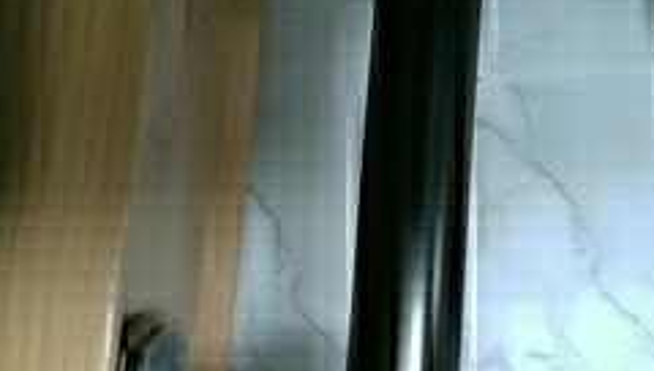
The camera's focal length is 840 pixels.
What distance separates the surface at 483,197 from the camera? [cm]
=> 23.1 centimetres
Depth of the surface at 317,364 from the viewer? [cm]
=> 23.0 centimetres
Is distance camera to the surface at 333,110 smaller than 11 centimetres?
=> no
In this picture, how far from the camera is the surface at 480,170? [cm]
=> 23.2 centimetres
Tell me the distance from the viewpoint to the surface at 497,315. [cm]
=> 22.9 centimetres
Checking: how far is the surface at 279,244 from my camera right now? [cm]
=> 23.2 centimetres
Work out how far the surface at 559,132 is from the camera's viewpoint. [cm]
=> 23.2 centimetres
